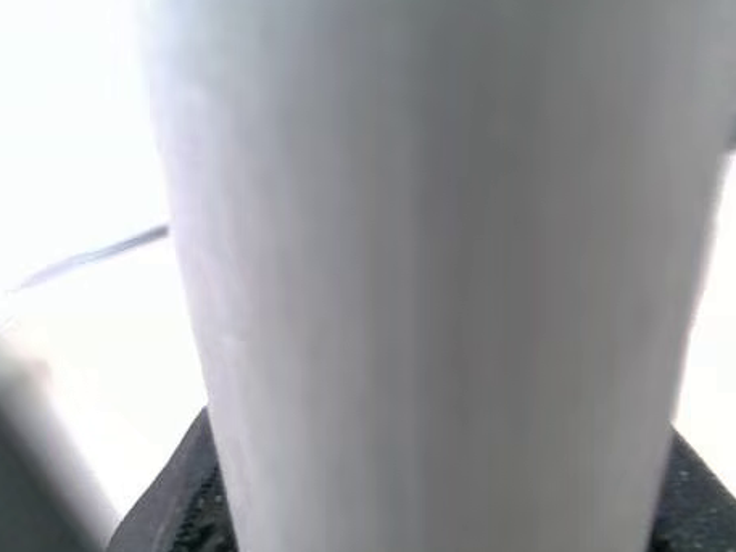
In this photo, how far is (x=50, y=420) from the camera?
0.26 meters

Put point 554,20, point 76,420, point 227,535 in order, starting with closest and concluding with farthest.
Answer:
1. point 554,20
2. point 227,535
3. point 76,420

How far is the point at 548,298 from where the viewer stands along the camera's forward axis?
47 millimetres

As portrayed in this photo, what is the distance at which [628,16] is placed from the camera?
0.133 feet

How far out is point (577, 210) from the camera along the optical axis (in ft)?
0.14

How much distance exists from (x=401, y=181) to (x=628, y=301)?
0.78 inches

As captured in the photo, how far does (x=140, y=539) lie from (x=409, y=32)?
5.1cm

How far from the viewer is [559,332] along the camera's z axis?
0.157 ft

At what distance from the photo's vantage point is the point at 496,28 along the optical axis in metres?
0.04

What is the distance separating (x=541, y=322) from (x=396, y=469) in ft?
0.05

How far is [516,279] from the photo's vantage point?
0.150 ft

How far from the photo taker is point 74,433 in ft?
0.83

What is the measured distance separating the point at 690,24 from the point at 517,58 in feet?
0.04

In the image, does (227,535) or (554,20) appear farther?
(227,535)

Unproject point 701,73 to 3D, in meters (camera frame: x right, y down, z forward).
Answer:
(0.022, -0.013, 0.044)

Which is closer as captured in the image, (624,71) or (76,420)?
(624,71)

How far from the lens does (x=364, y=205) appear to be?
44mm

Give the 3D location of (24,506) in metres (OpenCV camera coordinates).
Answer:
(-0.132, 0.089, 0.243)

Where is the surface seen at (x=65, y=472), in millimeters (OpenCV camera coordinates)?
(-117, 76, 245)

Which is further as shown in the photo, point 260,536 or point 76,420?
point 76,420

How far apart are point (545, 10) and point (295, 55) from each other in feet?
0.05

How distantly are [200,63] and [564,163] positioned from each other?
2.5 cm

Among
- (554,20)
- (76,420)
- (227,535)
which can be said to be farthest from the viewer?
(76,420)
